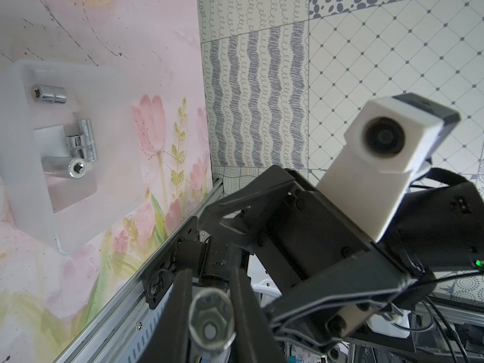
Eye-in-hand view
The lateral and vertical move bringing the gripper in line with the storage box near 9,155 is 16 cm to the left and 0 cm up.
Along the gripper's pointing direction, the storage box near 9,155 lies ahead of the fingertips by 10 cm.
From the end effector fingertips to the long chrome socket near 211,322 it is 3 cm.
